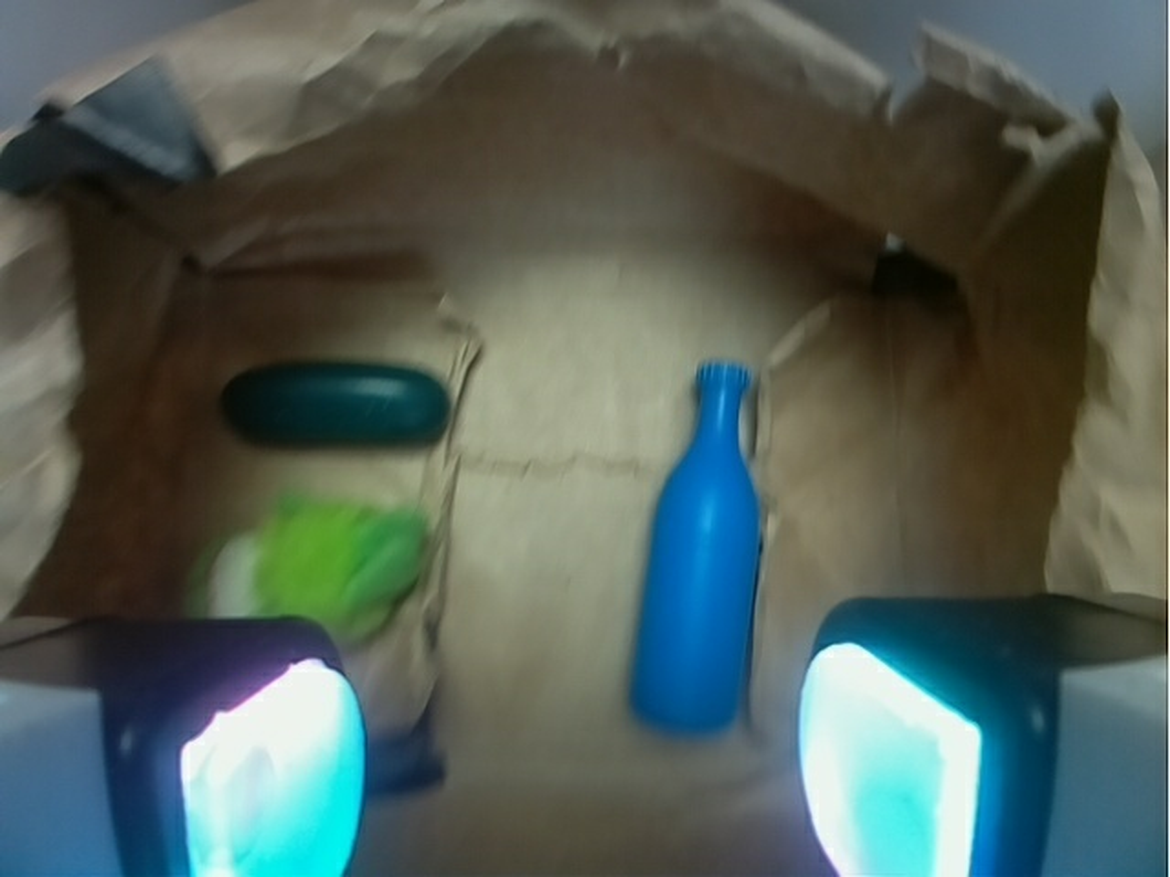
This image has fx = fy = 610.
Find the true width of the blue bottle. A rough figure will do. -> Edge to edge, the blue bottle spans 3 centimeters.
